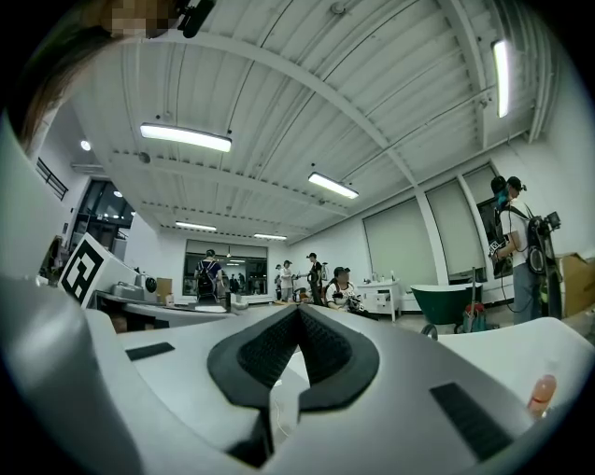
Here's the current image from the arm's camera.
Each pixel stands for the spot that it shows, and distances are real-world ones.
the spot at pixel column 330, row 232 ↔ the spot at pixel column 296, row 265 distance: 211 cm
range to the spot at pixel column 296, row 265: 589 cm
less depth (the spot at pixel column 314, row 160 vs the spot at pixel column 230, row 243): the spot at pixel column 314, row 160
